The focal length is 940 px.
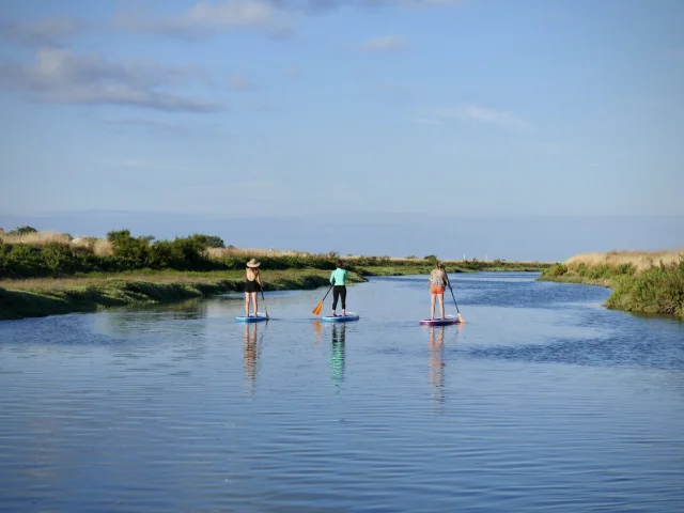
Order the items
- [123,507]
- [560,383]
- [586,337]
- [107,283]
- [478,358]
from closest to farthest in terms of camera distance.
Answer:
[123,507], [560,383], [478,358], [586,337], [107,283]

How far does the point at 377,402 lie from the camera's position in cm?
1630

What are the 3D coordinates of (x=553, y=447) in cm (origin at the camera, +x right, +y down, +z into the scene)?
(283, 256, 1255)

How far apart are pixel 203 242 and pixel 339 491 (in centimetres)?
7070

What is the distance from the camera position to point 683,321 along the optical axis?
125 ft

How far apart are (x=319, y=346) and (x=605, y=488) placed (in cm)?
1668

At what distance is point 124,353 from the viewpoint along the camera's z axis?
77.7 ft

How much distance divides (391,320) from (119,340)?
1450 cm

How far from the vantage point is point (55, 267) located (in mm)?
54406

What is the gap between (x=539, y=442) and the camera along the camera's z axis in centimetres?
1282

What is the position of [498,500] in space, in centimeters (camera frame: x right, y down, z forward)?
(162, 253, 969)

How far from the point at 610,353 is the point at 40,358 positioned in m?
15.3

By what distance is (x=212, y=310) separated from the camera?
41844 millimetres

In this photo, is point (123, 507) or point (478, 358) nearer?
point (123, 507)

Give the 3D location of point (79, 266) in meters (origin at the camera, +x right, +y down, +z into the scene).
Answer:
(-16.37, 0.63, 58.41)

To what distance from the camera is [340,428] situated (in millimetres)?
13648

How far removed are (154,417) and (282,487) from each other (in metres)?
4.85

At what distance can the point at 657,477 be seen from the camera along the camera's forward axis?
430 inches

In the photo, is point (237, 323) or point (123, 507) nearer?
point (123, 507)

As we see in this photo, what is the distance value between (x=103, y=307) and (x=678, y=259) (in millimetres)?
30166

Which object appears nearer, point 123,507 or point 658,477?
point 123,507

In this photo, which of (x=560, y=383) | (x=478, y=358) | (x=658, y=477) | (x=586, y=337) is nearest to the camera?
(x=658, y=477)

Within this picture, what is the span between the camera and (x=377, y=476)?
10727 millimetres
